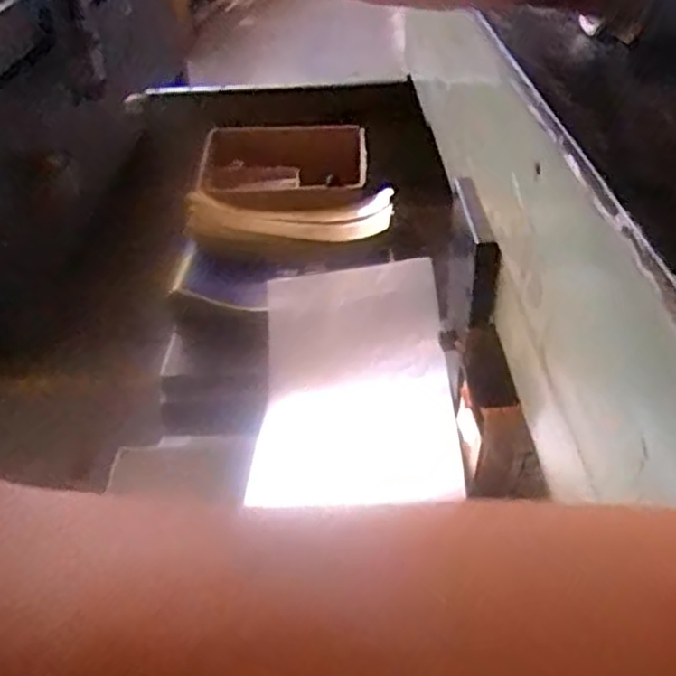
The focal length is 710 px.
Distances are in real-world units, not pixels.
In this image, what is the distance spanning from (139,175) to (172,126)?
11.0cm

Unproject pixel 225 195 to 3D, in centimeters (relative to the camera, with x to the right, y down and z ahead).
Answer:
(-16.2, -20.5, 102.7)

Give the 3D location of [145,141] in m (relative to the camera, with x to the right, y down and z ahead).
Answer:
(-0.367, -0.375, 1.364)

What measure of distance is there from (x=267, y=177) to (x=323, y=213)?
0.543 feet

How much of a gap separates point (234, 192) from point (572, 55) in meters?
0.584

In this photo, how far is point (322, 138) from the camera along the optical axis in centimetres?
118.0

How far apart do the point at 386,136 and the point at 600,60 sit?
705mm

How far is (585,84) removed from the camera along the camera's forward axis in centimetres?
54.4

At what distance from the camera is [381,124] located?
1200mm

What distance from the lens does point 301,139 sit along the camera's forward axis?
119.0cm

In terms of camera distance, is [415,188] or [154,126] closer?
[415,188]

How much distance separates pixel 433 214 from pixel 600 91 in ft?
2.228

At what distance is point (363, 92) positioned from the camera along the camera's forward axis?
122.6cm

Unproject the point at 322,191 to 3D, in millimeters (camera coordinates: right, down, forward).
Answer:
(-23, -214, 1039)

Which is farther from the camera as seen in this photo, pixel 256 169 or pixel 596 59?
pixel 256 169

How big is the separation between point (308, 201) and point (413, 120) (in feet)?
0.932

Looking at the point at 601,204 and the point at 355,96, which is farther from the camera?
the point at 355,96

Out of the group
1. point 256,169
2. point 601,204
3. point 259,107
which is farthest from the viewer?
point 259,107

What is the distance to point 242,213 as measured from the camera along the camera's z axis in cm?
102.5

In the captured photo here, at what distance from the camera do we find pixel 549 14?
0.529m

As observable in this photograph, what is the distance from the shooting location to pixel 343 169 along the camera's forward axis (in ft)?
3.809

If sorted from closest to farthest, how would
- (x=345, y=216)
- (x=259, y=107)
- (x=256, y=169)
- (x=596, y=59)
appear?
(x=596, y=59) → (x=345, y=216) → (x=256, y=169) → (x=259, y=107)

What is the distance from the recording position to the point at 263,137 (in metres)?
1.204
